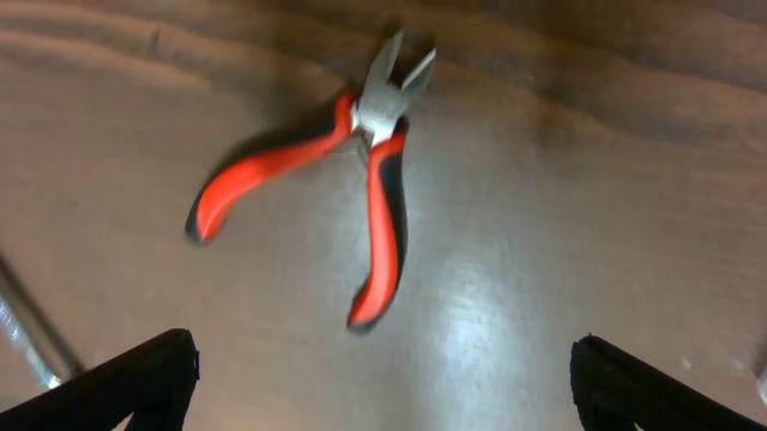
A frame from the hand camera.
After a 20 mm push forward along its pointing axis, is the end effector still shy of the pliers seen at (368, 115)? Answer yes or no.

Yes.

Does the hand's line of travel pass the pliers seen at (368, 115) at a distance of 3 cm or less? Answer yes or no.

No.

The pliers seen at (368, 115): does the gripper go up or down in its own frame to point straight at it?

Up.

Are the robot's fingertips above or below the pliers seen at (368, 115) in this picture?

Below.

